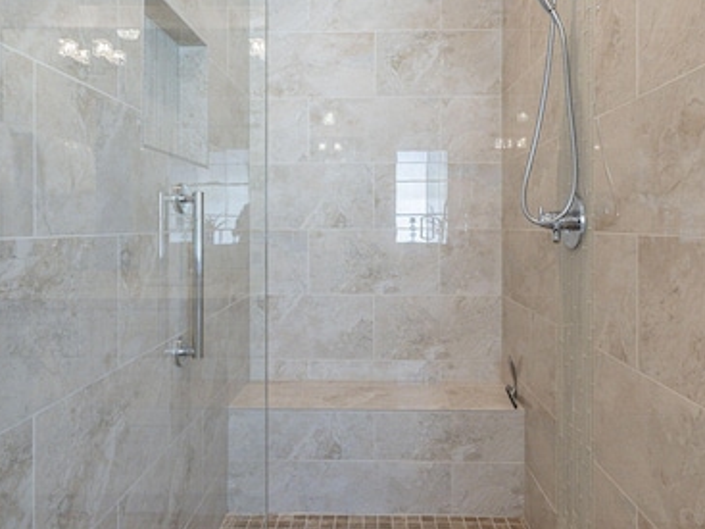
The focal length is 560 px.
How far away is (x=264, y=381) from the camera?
68.4 inches

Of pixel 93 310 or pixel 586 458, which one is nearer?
pixel 93 310

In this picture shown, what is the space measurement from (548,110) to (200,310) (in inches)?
49.0

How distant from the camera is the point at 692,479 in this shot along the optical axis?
0.98 m

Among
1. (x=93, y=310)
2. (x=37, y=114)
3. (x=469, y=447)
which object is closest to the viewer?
(x=37, y=114)

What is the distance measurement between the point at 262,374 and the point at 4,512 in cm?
100

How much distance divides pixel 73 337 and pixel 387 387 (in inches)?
64.3

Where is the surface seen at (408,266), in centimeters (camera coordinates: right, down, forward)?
(25, 0, 251)

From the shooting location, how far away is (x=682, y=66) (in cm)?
96

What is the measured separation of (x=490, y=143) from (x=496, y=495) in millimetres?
1439

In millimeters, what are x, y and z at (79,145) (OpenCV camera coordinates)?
(-499, -221, 1010)

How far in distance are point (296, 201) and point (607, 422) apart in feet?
5.19

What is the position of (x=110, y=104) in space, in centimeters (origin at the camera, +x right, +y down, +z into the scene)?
(-48, -32, 109)

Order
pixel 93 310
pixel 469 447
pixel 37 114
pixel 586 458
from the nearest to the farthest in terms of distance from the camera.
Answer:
pixel 37 114
pixel 93 310
pixel 586 458
pixel 469 447

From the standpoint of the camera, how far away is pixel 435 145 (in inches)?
97.1

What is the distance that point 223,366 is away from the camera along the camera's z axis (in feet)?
5.44

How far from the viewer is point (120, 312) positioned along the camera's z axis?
1160 mm

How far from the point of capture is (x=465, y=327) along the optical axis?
2517 mm

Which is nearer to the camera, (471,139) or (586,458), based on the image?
(586,458)

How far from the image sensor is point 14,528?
89 centimetres

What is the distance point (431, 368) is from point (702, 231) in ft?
5.62

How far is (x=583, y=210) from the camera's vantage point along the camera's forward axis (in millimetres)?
1466
